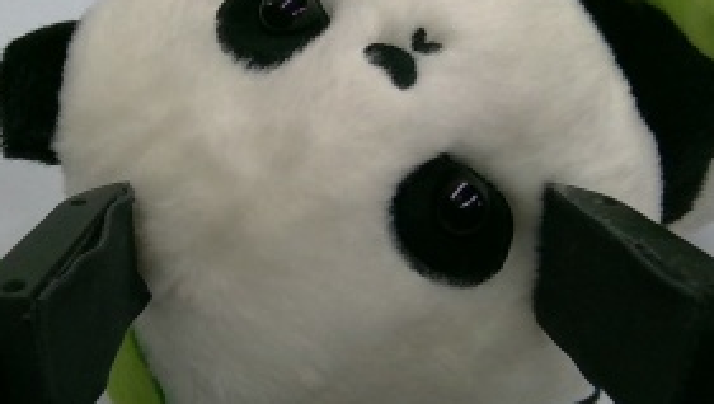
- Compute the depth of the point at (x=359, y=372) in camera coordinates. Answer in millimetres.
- I'd say 102 mm.
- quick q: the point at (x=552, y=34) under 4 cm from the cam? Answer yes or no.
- No
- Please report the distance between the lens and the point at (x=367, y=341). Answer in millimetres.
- 100 mm or so.
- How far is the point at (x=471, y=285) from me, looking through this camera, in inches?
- 3.7 in.
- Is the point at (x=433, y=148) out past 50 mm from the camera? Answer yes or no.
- Yes
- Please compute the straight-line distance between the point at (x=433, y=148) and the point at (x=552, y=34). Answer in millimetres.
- Looks like 27 mm.
